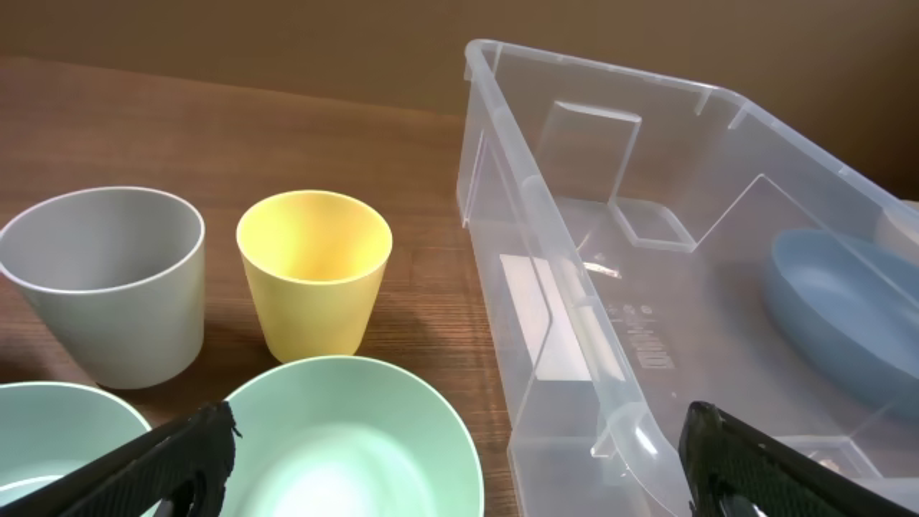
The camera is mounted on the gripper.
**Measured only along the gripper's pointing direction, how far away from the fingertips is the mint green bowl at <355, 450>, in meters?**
roughly 0.102 meters

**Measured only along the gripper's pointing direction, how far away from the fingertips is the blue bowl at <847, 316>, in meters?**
roughly 0.208 meters

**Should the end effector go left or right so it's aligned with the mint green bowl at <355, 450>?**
left

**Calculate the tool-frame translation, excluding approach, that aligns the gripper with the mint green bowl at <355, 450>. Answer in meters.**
0.054 meters to the left, 0.123 meters down

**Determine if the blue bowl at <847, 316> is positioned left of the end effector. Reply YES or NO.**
NO

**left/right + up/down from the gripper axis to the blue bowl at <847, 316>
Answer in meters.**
0.277 meters to the right, 0.109 meters down

